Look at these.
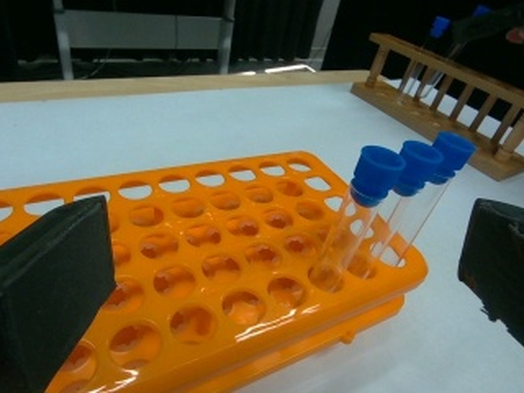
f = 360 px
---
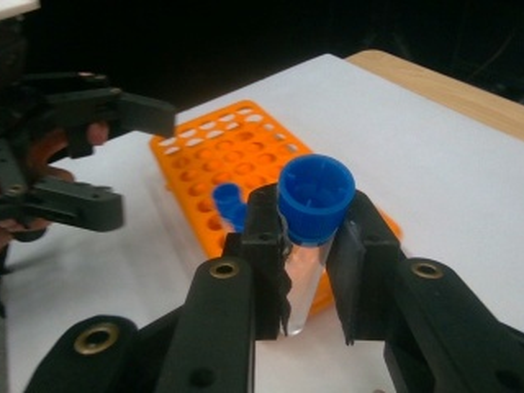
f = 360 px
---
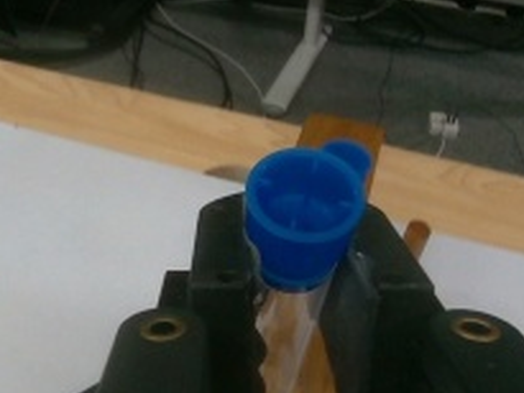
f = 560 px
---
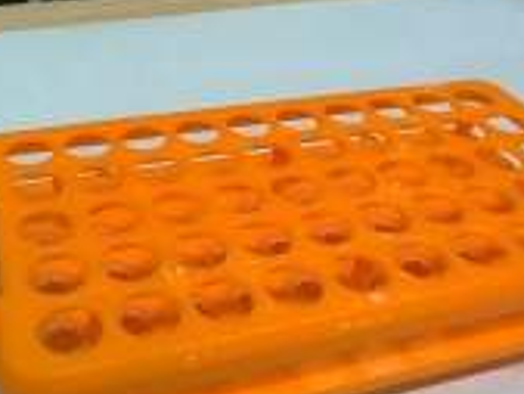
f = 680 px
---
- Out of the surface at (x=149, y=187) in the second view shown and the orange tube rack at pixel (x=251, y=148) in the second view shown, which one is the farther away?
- The surface at (x=149, y=187) in the second view shown is further away.
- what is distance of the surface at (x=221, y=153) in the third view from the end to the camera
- 13.3 inches or so.
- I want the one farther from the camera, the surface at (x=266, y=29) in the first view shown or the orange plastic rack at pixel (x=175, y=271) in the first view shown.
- The surface at (x=266, y=29) in the first view shown is deeper.
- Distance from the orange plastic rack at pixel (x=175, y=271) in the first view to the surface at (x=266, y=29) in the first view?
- I get 99.6 inches.
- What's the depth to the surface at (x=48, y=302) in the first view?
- About 2.4 inches from the camera.
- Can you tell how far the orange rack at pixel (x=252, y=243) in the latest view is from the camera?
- 9.2 inches, roughly.
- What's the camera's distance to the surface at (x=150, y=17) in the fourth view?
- About 20.9 inches.
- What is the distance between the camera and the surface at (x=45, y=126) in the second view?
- About 8.8 inches from the camera.
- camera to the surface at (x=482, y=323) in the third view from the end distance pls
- Roughly 2.1 inches.
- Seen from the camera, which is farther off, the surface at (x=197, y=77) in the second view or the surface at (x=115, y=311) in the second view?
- The surface at (x=197, y=77) in the second view is deeper.
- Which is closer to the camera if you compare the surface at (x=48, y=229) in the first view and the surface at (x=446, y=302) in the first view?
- Going with the surface at (x=48, y=229) in the first view.
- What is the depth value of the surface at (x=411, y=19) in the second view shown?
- The depth is 53.7 inches.
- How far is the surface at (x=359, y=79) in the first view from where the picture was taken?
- It's roughly 26.1 inches from the lens.
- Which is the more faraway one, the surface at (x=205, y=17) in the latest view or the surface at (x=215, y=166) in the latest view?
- Farther: the surface at (x=205, y=17) in the latest view
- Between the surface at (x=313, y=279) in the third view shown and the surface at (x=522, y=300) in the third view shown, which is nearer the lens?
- The surface at (x=313, y=279) in the third view shown is nearer the lens.
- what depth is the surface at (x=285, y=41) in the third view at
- Depth: 70.4 inches.
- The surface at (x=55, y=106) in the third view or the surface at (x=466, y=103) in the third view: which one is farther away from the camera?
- The surface at (x=466, y=103) in the third view, by depth.
